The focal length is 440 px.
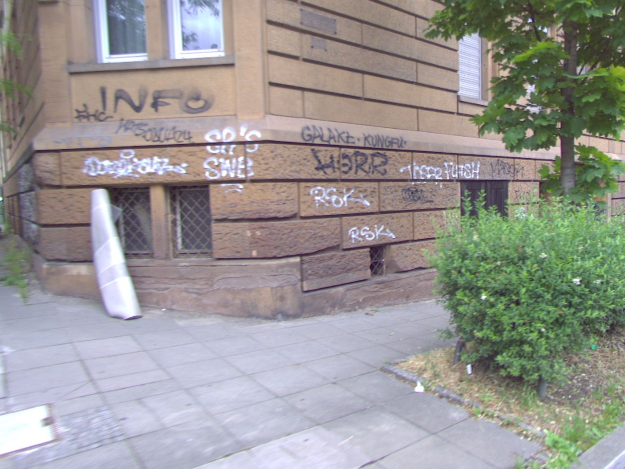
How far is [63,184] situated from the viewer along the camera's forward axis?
226 inches

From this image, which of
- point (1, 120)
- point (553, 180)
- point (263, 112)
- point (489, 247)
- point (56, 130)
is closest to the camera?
point (489, 247)

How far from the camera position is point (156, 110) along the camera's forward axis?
5.51 meters

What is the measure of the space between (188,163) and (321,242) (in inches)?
72.9

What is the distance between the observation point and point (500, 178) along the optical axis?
26.4 feet

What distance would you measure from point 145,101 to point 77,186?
1.33m

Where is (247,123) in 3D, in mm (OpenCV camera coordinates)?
(-743, -1251, 5217)

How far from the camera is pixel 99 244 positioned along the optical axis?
5.41 metres

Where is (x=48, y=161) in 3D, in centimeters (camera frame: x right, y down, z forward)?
(-320, -86, 567)

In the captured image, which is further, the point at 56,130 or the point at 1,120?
the point at 1,120

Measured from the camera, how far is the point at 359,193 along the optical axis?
600 centimetres

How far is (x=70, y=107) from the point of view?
5664 mm

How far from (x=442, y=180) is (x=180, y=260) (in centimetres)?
416

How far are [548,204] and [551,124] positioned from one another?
70 cm

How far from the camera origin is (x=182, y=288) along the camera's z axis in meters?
5.51

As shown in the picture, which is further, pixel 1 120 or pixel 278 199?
pixel 1 120

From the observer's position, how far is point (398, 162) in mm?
6386

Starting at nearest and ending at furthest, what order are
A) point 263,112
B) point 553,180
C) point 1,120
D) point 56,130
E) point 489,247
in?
1. point 489,247
2. point 553,180
3. point 263,112
4. point 56,130
5. point 1,120

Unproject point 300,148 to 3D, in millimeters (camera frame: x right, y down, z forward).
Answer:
(-137, -1004, 5402)

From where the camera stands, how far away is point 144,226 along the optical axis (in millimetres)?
5984

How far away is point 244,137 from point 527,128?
10.1ft

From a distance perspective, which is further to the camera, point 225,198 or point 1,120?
point 1,120

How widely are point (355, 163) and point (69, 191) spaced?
3.56 m
